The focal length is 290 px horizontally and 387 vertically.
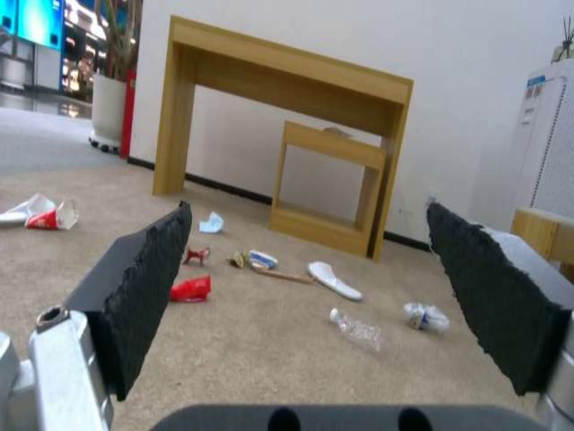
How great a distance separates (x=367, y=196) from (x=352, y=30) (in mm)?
1011

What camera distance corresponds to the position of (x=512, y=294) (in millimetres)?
86

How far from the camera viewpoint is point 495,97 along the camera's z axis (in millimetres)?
2110

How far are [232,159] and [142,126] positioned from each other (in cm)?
74.4

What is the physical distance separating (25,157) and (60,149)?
1.522 feet

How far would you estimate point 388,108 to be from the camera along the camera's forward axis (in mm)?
1831

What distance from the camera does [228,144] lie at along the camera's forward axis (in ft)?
7.463

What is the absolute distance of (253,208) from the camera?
2.029m

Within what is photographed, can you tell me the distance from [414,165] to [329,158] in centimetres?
65.2

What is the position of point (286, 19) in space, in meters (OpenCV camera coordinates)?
(-0.013, -1.095, 2.142)

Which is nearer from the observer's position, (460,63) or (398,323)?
(398,323)

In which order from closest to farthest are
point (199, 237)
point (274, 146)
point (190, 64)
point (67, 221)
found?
point (67, 221) → point (199, 237) → point (190, 64) → point (274, 146)

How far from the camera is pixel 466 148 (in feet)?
7.085

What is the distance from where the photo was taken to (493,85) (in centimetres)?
210.3

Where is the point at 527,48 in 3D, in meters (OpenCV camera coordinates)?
(1.719, -0.903, 2.065)

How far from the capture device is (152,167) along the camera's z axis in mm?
2306

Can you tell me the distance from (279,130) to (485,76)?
5.079ft

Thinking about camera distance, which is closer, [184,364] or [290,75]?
[184,364]

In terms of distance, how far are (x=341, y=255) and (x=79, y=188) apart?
1.394 m

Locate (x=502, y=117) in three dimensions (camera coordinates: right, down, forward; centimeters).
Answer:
(158.5, -54.3, 211.9)

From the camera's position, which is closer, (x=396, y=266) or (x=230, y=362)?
(x=230, y=362)

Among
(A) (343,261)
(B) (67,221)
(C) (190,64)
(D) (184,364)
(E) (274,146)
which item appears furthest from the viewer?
(E) (274,146)

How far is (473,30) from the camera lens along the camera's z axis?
2076 mm
